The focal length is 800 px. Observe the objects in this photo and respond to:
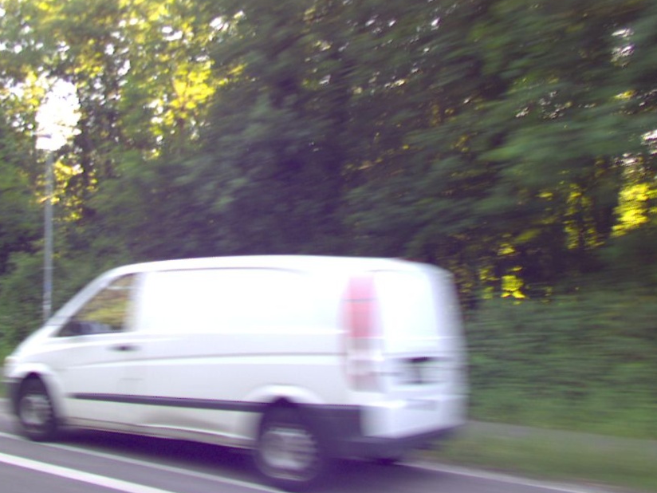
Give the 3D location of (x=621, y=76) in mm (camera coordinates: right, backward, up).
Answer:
(4028, -12080, 2296)

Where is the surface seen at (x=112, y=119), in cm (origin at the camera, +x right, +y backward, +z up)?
(-933, -3352, 538)

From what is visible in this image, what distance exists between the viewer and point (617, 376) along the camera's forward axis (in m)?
11.8

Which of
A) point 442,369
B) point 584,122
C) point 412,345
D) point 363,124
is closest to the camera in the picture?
point 412,345

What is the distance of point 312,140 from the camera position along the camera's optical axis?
1691 cm

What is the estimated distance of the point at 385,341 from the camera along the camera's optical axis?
620cm

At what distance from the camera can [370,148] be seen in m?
16.5

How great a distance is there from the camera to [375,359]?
6.10m

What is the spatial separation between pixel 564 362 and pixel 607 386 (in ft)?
2.59

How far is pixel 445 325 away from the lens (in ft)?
23.5

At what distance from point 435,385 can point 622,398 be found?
209 inches

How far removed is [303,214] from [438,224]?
381cm

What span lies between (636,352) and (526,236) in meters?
5.39

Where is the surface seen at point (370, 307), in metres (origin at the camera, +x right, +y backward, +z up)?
(0.30, -6.14, -0.45)

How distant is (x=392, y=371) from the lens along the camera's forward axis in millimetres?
6231

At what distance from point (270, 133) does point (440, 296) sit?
8.87 meters

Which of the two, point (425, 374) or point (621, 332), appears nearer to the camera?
point (425, 374)

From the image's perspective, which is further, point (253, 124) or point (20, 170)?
point (20, 170)

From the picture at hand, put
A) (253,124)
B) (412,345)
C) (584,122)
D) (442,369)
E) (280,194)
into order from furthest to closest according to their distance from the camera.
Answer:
(280,194) > (253,124) > (584,122) > (442,369) > (412,345)

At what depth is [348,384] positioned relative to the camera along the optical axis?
5974 millimetres

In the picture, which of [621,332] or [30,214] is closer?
[621,332]

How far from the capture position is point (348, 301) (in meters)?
6.11

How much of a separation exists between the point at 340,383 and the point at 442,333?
55.3 inches
